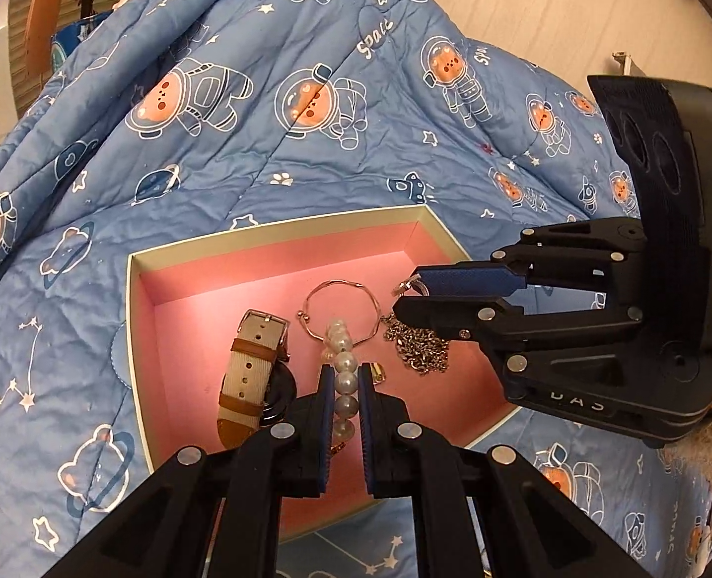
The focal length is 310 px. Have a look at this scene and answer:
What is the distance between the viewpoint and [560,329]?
87 millimetres

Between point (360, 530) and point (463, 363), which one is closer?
point (360, 530)

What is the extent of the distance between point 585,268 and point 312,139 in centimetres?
25.7

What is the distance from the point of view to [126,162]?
18.8 cm

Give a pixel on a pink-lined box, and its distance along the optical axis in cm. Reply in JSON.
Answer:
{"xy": [268, 242], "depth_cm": 17.4}

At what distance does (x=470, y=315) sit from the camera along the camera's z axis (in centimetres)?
11.9

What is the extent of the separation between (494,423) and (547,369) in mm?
65

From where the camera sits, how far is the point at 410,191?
1.017 feet

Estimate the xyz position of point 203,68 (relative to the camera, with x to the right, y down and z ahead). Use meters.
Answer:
(-0.126, -0.186, 0.180)

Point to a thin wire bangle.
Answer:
(341, 306)

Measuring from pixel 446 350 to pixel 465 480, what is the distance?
137 mm

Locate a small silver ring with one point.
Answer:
(406, 284)

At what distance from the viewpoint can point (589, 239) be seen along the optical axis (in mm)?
119

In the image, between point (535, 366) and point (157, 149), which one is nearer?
point (535, 366)

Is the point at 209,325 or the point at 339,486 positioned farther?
the point at 209,325

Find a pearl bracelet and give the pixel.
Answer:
[344, 376]

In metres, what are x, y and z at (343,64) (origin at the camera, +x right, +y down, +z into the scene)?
(-0.011, -0.229, 0.249)

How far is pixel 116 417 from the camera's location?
116 millimetres

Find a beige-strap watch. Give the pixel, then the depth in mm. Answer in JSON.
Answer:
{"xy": [249, 371], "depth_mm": 105}

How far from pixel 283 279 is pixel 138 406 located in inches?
5.05

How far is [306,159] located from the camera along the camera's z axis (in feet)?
0.899

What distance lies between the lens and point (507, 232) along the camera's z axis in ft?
0.984
